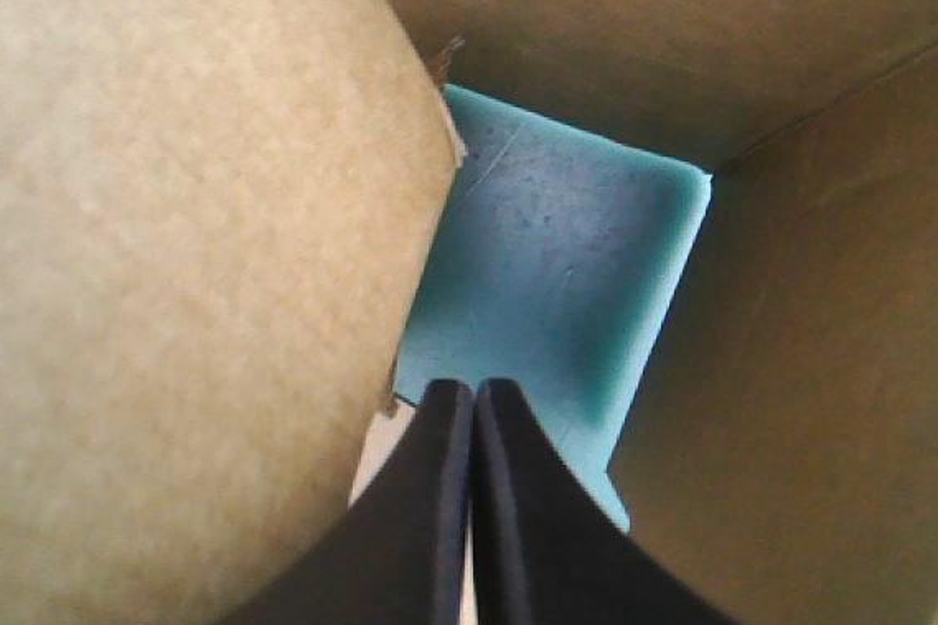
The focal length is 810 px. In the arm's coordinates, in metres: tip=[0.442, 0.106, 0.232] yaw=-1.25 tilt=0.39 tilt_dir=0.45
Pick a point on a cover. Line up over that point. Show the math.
Cover: at (548, 263)
Going straight down, the gripper lands at: (489, 332)
Offset right in the image: about 0.019 m
Offset up in the image: about 0.023 m
Image right, in the arm's axes = (cos(yaw), sin(yaw)) = (cos(-1.25), sin(-1.25)) = (0.315, -0.949)
Image up, in the arm's axes = (-sin(yaw), cos(yaw)) = (0.949, 0.315)
Move = offset right * image right + offset up * image up = 0.019 * (0.315, -0.949) + 0.023 * (0.949, 0.315) = (0.028, -0.011) m
New position = tip + move = (0.442, 0.106) + (0.028, -0.011) = (0.470, 0.095) m
Distance to move = sqrt(0.028^2 + (-0.011)^2) = 0.030 m
Already lined up (within 0.02 m)? 0.030 >= 0.02, so no
